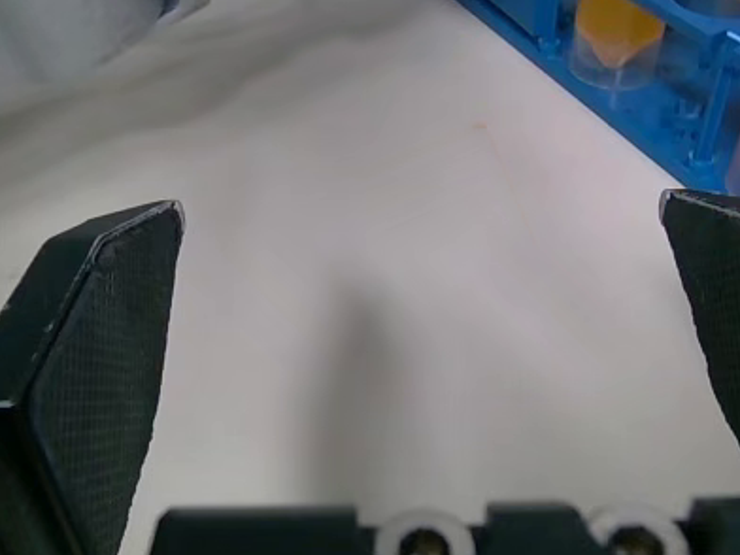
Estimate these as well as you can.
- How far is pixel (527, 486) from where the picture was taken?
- 5.9 in.
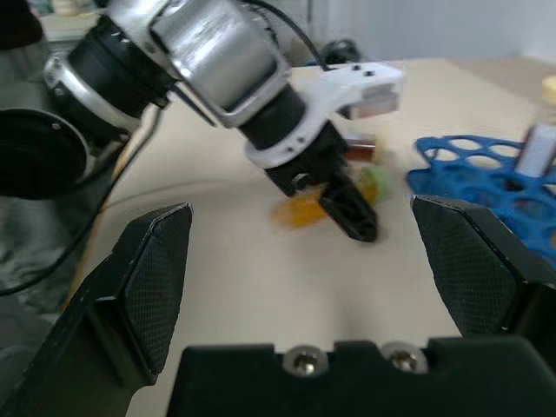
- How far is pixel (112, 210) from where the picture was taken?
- 13.0 in.
